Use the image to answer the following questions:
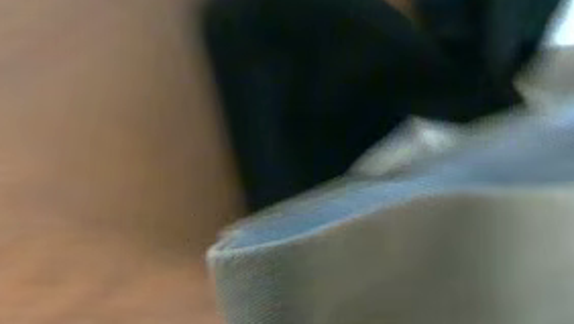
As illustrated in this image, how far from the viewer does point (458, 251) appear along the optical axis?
0.190m

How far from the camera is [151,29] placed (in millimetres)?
229

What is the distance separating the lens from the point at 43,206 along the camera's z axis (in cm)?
21.8

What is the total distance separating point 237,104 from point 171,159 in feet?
0.091

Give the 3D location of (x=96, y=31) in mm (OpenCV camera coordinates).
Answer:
(-67, -45, 232)

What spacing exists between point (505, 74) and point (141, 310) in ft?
0.451

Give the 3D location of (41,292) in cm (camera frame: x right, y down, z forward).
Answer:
(-7.9, 4.2, 21.0)

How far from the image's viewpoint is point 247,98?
217mm

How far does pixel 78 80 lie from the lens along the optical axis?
0.228 m

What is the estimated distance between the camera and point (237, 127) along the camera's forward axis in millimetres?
215

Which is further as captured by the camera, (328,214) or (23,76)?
(23,76)

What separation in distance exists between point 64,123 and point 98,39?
0.032 m

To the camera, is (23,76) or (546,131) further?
(23,76)

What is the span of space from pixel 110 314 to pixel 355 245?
0.080 m

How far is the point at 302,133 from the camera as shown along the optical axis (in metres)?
0.211

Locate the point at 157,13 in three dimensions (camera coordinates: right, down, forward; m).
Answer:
(-0.045, -0.051, 0.230)

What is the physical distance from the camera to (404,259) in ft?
0.617

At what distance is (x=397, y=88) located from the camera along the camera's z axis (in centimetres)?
21.2

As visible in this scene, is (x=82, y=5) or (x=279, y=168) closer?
(x=279, y=168)

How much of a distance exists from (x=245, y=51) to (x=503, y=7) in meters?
0.085

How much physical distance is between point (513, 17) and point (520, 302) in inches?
3.59
